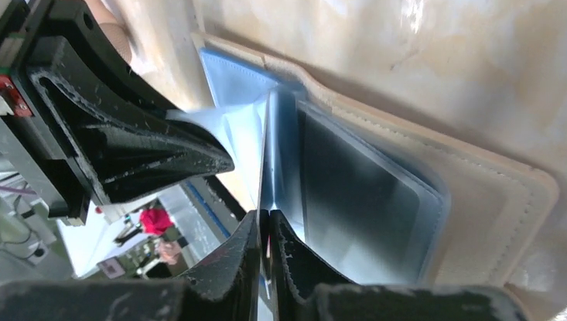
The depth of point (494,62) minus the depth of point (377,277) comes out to -7 centimetres.
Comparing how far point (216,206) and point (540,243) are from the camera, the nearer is point (540,243).
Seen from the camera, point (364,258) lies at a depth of 14 centimetres.
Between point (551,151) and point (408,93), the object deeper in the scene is point (408,93).
